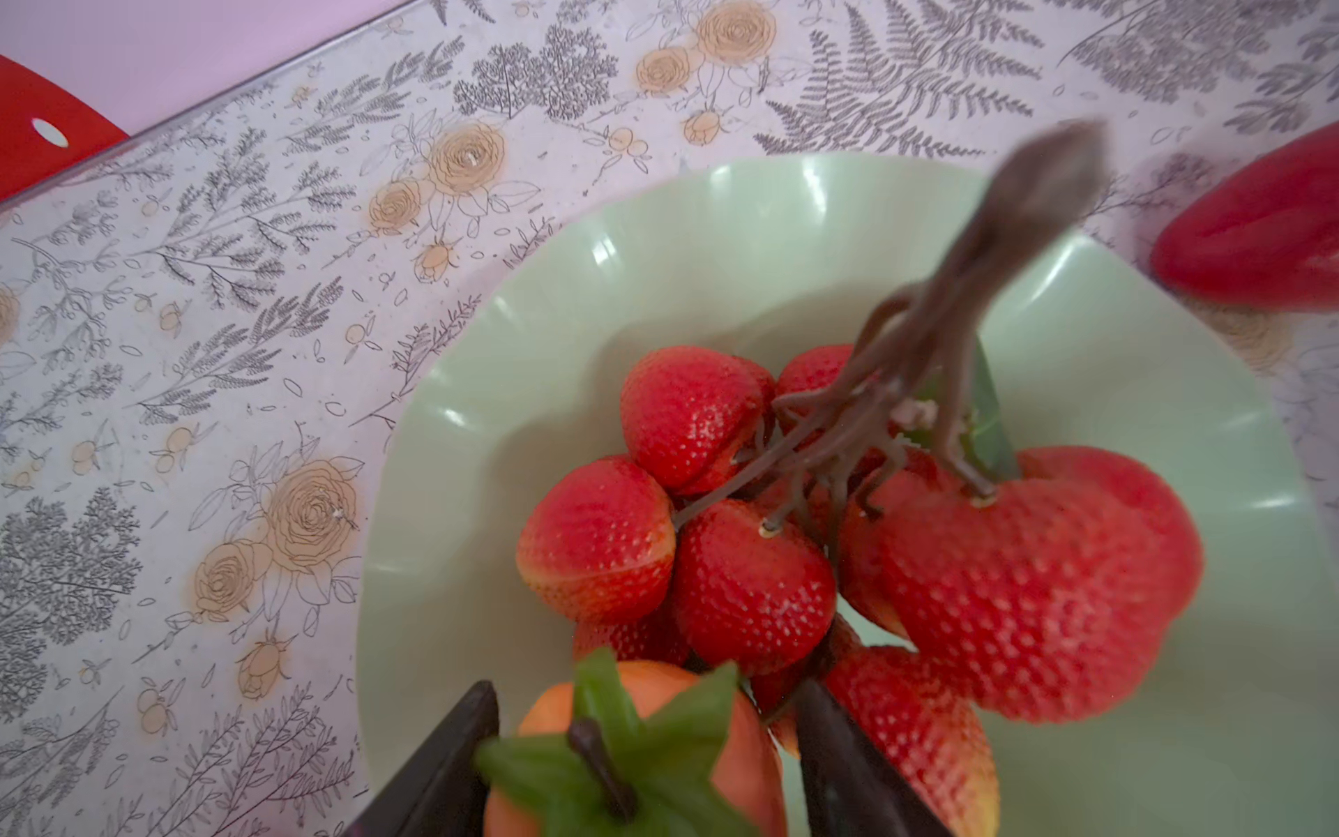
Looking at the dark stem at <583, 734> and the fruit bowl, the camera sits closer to the dark stem.
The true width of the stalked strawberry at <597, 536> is 35 mm.
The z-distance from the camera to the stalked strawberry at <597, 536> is 101 mm.
